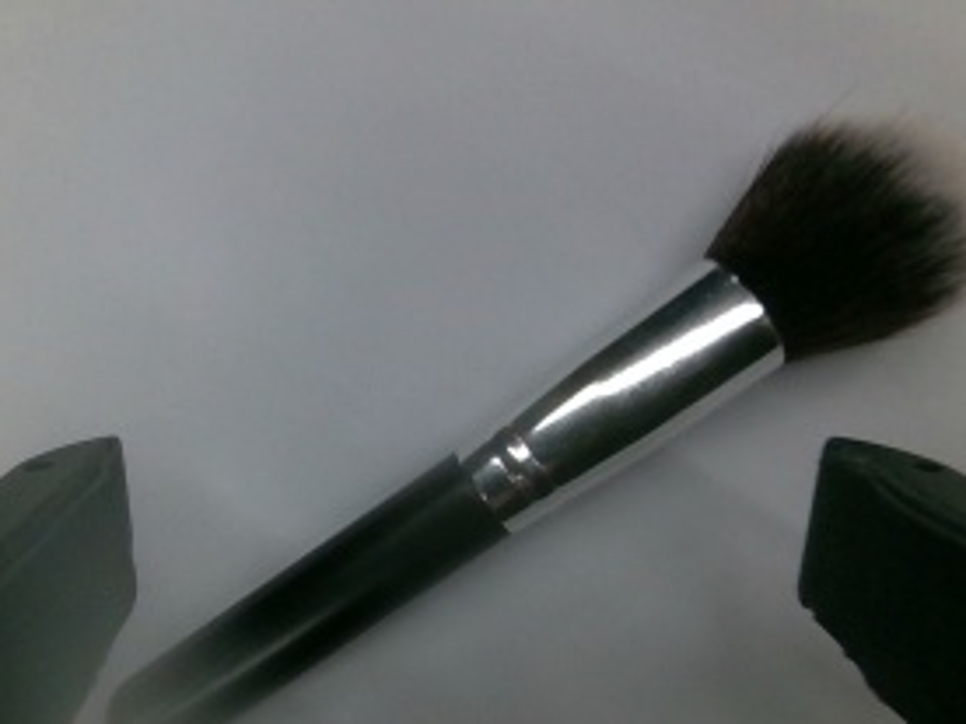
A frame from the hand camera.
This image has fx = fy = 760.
- Would the silver ferrule survive a crop that discards the right half of the image?
- no
- A vertical line starts at the photo's centre and slides sideways. To reach a side edge without ever crossing the silver ferrule, which way should it slide, left or right?
- left
